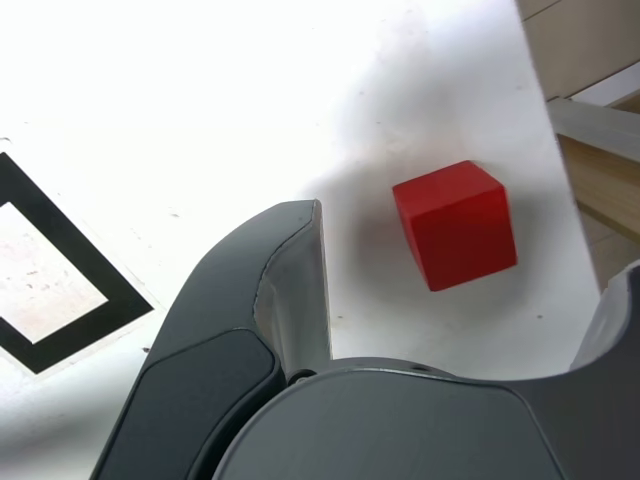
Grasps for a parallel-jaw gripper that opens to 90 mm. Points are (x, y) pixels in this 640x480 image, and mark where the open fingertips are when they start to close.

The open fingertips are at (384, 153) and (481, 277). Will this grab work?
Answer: Yes

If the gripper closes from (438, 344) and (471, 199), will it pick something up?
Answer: No

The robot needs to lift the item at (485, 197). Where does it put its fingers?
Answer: [[379, 250], [514, 189]]

